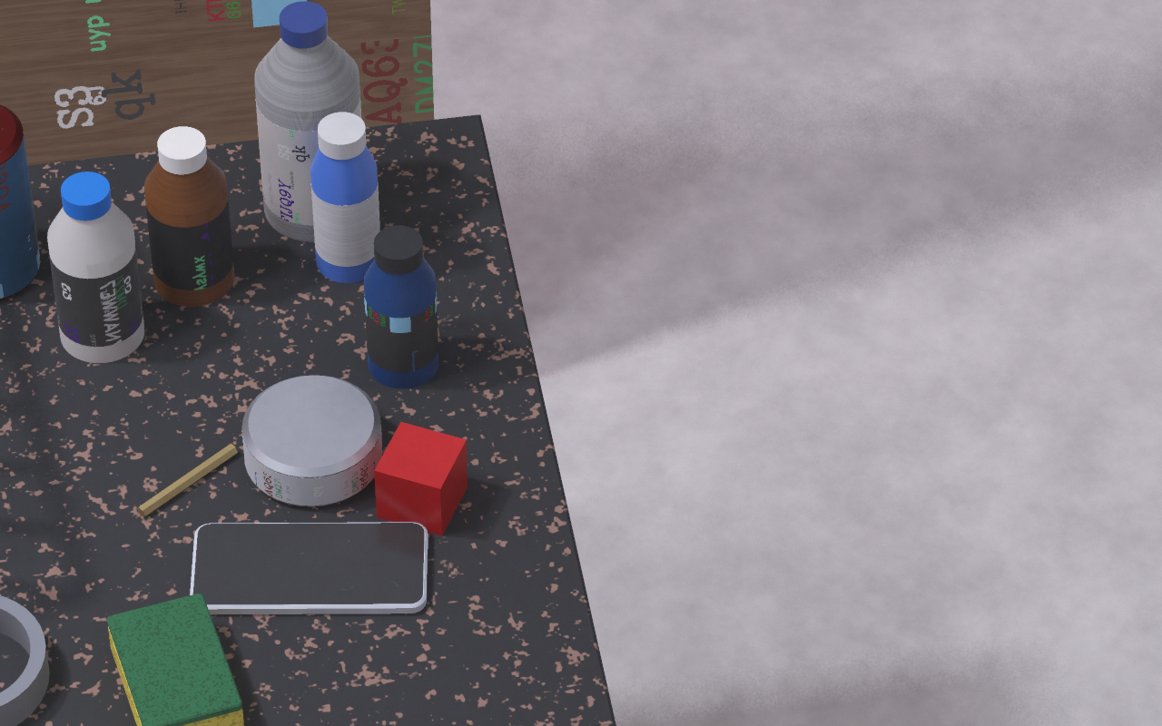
> what depth is the bottle near (297, 110) at
A) 0.73 m
B) 1.37 m
C) 2.58 m
D) 4.86 m
C)
> Straight-line distance, the bottle near (297, 110) to the phone near (310, 567)?
A) 0.17 m
B) 0.10 m
C) 0.31 m
D) 0.55 m
C)
> Next, the distance between the can near (311, 440) and the spot at pixel (65, 473).
A) 0.16 m
B) 0.09 m
C) 0.06 m
A)
> Find the distance between the can near (311, 440) and the camera.
A) 1.49 m
B) 2.50 m
C) 0.89 m
D) 4.17 m
B)
